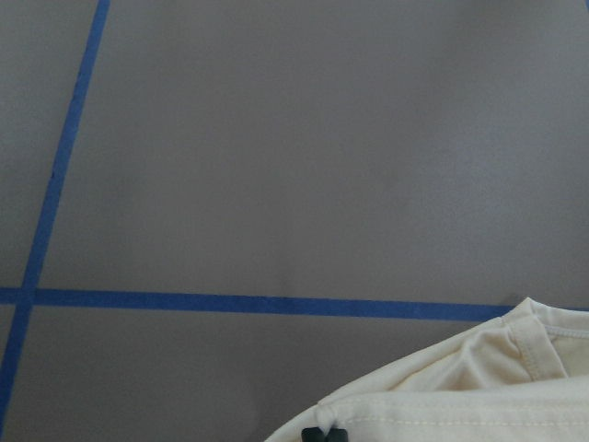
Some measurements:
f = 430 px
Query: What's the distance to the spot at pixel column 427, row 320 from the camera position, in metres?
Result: 0.256 m.
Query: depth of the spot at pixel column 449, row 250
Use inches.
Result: 10.7 in.
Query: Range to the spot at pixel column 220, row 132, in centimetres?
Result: 30.6 cm.
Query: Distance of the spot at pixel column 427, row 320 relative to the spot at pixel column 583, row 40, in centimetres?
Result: 26.7 cm.
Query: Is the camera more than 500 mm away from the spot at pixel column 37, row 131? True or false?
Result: False.
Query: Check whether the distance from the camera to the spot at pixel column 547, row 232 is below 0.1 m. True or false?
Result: False.
